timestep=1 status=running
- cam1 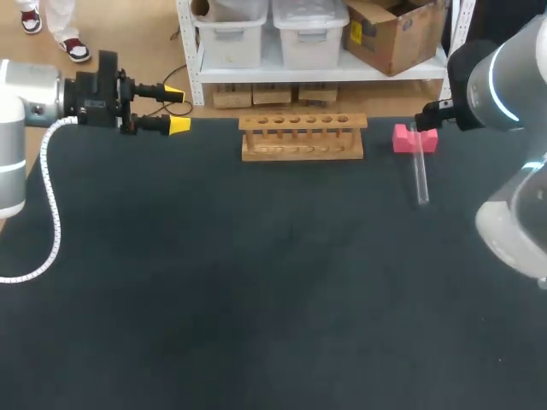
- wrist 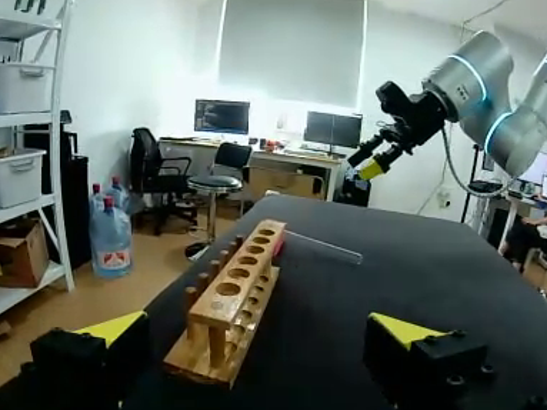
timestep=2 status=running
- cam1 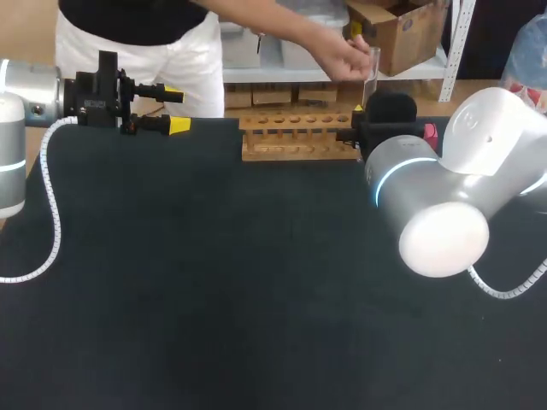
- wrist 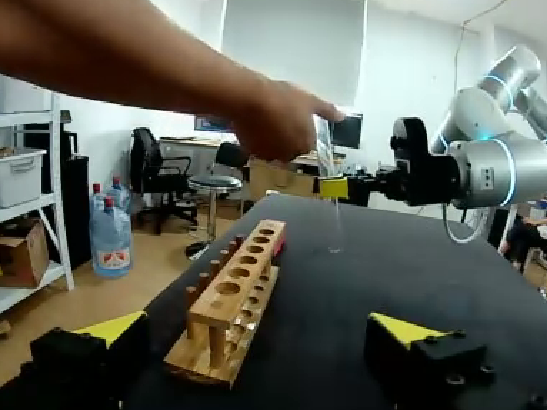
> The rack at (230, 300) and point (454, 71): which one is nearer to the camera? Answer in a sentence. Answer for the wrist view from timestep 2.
For the rack at (230, 300) versus point (454, 71), closer to the camera is the rack at (230, 300).
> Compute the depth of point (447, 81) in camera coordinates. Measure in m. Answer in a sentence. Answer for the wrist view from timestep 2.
Along the camera's viewing axis, point (447, 81) is 2.363 m out.
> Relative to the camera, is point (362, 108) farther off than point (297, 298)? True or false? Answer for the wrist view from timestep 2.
True
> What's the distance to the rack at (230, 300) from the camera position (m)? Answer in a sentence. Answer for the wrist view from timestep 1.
The scene depth at the rack at (230, 300) is 0.240 m.
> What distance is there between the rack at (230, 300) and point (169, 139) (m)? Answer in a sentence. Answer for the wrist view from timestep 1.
In the real scene, the rack at (230, 300) and point (169, 139) are separated by 2.765 m, point to point.
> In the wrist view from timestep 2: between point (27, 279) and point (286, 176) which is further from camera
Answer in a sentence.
Of point (27, 279) and point (286, 176), the camera is farther from point (286, 176).
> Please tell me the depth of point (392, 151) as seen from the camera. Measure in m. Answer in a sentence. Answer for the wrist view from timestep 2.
Point (392, 151) has a depth from the camera of 2.703 m.
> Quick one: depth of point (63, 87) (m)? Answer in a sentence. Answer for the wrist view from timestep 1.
From the lens, point (63, 87) is about 1.550 m away.
